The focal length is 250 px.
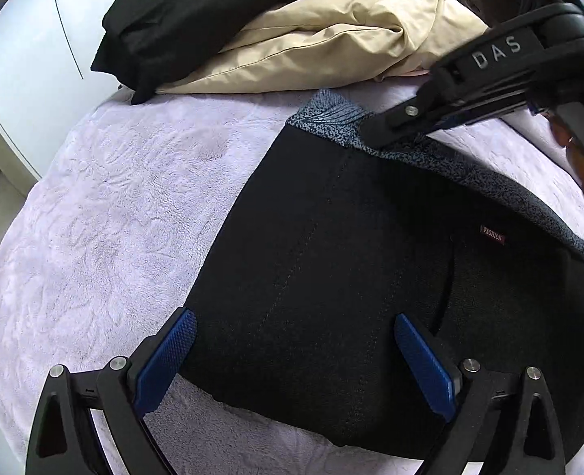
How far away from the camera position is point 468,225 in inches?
4.75

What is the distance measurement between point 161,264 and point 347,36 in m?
0.186

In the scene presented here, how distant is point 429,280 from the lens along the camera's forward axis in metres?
0.109

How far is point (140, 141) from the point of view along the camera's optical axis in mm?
133

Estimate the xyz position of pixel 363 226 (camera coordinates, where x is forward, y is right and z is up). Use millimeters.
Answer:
(120, 35, 5)

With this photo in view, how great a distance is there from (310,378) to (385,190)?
0.334 ft

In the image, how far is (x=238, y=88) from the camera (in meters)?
0.162

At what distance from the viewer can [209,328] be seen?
0.101 meters

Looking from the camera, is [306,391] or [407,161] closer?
[306,391]

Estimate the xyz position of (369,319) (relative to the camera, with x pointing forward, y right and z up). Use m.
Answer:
(0.103, 0.034, -0.036)

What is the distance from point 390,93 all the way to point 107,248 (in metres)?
0.219

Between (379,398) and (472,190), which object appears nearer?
(379,398)

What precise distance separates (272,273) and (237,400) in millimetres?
60

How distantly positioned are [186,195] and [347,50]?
0.150 meters

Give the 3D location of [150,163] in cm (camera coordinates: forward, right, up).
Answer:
(12.2, -8.1, 4.2)

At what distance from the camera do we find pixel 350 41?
0.448ft

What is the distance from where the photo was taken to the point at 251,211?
4.62 inches

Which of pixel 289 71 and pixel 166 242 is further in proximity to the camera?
pixel 289 71

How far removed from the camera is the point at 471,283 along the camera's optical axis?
0.107 metres

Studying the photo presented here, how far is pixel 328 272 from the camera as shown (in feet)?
0.364

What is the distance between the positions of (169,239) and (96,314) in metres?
0.051
